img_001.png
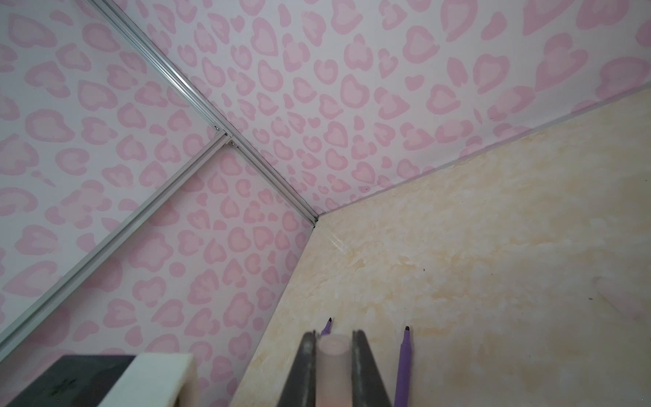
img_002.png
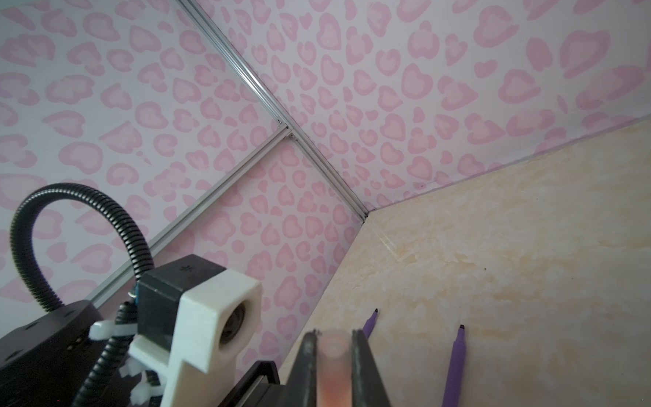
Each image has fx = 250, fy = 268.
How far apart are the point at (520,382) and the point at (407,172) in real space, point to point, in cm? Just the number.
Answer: 52.9
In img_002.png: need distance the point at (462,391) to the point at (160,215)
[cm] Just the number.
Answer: 67.6
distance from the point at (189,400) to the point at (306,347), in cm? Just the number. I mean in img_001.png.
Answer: 5.4
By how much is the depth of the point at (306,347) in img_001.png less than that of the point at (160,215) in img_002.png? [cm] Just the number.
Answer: 52.7
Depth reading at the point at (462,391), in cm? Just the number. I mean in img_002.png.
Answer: 28.5
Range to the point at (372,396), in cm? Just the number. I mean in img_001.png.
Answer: 5.9
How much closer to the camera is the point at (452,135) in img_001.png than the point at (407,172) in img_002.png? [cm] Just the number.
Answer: 16.8
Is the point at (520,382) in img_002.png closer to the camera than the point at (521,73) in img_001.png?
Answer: Yes.
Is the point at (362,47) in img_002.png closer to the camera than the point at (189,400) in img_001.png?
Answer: No.
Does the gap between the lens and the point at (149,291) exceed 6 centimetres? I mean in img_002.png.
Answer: Yes.
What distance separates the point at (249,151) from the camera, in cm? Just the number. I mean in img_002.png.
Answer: 76.4
